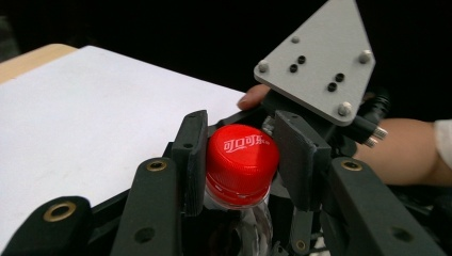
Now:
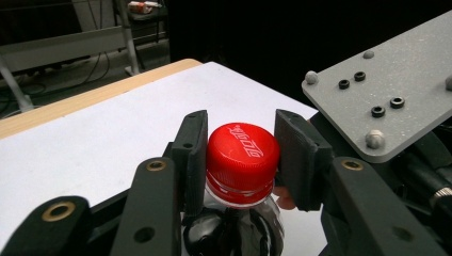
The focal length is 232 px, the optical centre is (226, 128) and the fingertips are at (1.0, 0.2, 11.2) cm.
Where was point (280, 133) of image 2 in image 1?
[244, 112]
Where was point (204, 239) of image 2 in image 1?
[201, 215]
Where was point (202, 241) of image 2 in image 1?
[200, 216]
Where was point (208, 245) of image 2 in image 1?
[203, 219]
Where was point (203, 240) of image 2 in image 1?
[201, 215]
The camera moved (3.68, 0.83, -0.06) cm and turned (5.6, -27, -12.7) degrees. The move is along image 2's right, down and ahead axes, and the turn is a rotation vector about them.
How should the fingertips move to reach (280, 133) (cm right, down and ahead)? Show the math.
Same point in image 1: (244, 112)
Lens distortion: small
Corrected for the turn = (244, 112) rotated by (-5.6, 27, 12.7) degrees = (368, 153)
Disparity in x = 368 - 280 = 88 px
Pixels from centre = 368 - 226 = 142 px
Depth = (focal length · move right - pixels from centre · move ahead) / disparity = (232 · 3.68 - 142 · (-0.06)) / 88 = (853.76 - (-8.52)) / 88 = 862.28 / 88 = 9.8 cm
Right of the camera = (x - centre x) · depth / focal length = (280 - 226) · 9.8 / 232 = 2.3 cm
Down from the camera = (y - centre y) · depth / focal length = (133 - 128) · 9.8 / 232 = 0.2 cm
Offset = (right, down, depth) - fingertips = (2.3, 0.2, 9.8) - (1.0, 0.2, 11.2) = (1.3, 0.0, -1.4) cm
If I closed now, would that point be between the fingertips? yes
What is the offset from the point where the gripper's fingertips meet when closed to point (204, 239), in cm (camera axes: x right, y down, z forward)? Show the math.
Same point in image 1: (201, 215)
Lens distortion: small
Corrected for the turn = (201, 215) rotated by (-5.6, 27, 12.7) degrees = (291, 251)
Disparity in x = 291 - 204 = 87 px
Pixels from centre = 291 - 226 = 65 px
Depth = (focal length · move right - pixels from centre · move ahead) / disparity = (232 · 3.68 - 65 · (-0.06)) / 87 = (853.76 - (-3.9)) / 87 = 857.66 / 87 = 9.9 cm
Right of the camera = (x - centre x) · depth / focal length = (204 - 226) · 9.9 / 232 = -0.9 cm
Down from the camera = (y - centre y) · depth / focal length = (239 - 128) · 9.9 / 232 = 4.7 cm
Offset = (right, down, depth) - fingertips = (-0.9, 4.7, 9.9) - (1.0, 0.2, 11.2) = (-1.9, 4.5, -1.3) cm
If I closed now, would that point be between the fingertips? no
